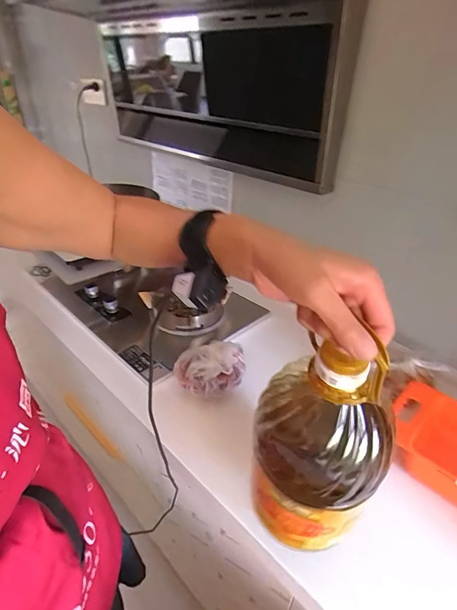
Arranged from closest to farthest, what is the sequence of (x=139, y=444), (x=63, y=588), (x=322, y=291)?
(x=322, y=291) → (x=63, y=588) → (x=139, y=444)

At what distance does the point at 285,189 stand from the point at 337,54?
1.100ft

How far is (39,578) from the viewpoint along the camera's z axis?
1.254 feet

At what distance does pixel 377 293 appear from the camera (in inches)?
11.13

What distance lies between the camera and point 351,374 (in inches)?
12.52

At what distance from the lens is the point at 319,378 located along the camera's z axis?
13.42 inches

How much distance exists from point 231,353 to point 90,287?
1.800ft

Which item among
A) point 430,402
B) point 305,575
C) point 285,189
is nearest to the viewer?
point 305,575

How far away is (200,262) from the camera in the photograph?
1.149 ft

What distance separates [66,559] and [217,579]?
62.1cm

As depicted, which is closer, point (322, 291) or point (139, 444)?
point (322, 291)

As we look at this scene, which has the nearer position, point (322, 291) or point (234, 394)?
point (322, 291)

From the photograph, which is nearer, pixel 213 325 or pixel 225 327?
pixel 213 325

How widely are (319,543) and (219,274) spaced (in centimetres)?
36.3

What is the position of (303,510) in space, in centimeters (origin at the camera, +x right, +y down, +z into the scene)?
(8.1, 22.1, 39.3)

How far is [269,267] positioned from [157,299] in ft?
2.494

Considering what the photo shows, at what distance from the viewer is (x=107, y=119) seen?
4.681ft

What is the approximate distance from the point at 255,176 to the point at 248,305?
381 mm

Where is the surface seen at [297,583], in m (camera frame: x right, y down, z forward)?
(0.101, 0.404, 0.532)

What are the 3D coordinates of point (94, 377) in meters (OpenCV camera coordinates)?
(-0.323, 0.175, 0.879)

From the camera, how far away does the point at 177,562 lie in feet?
3.489

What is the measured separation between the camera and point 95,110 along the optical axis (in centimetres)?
146.0

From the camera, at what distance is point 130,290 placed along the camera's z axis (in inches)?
49.69
